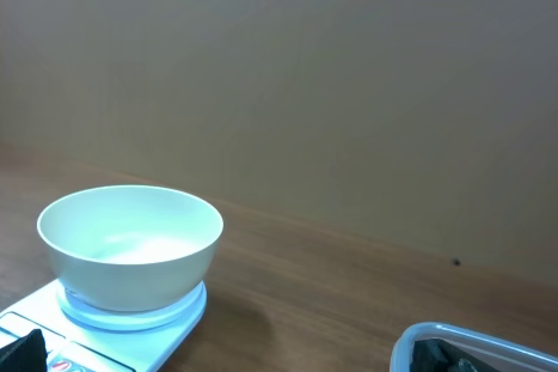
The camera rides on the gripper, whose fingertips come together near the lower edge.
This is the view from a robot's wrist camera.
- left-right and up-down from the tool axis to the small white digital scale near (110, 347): Left by 104 mm, down by 161 mm
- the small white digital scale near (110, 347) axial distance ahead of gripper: 172 mm
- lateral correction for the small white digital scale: Left by 104 mm
